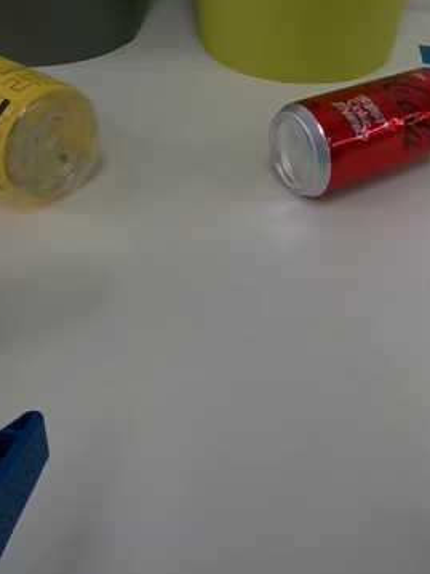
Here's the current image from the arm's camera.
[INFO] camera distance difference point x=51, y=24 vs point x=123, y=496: 8.7 inches.
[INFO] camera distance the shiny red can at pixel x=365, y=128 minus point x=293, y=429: 3.1 inches.
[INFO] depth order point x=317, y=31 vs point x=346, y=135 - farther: Point x=317, y=31.
